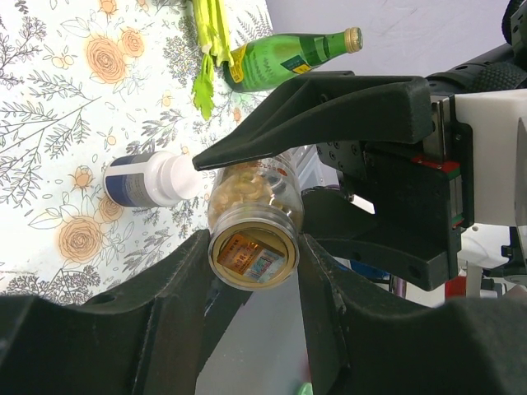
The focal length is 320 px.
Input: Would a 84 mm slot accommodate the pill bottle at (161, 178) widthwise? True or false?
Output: true
